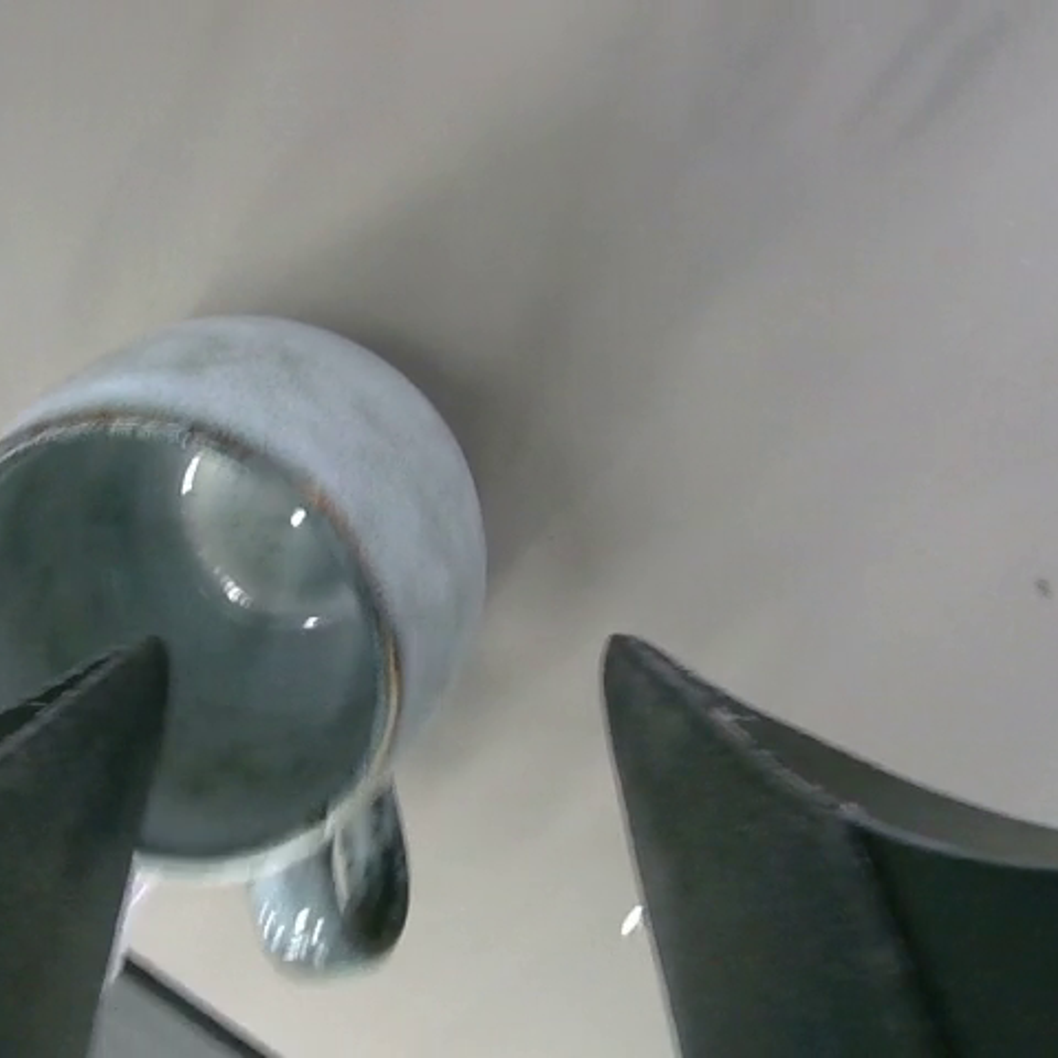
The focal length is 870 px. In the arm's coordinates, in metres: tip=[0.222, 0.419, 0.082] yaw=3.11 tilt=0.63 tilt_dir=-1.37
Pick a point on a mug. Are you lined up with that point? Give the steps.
Mug: pixel (241, 494)
Spot straight below the gripper: (383, 653)
Error right in the image ≈ -0.048 m
Error up in the image ≈ 0.012 m
Image right, in the arm's axes = (cos(yaw), sin(yaw)) = (cos(3.11), sin(3.11)) = (-1.000, 0.032)
Image up, in the arm's axes = (-sin(yaw), cos(yaw)) = (-0.032, -1.000)
Move = error right · image right + error up · image up = -0.048 · (-1.000, 0.032) + 0.012 · (-0.032, -1.000) = (0.048, -0.014) m
Target = tip + move = (0.222, 0.419) + (0.048, -0.014) = (0.270, 0.405) m
Distance to move = √(0.048² + (-0.014)²) = 0.050 m
Lined up (within 0.02 m)? 0.050 ≥ 0.02, so no
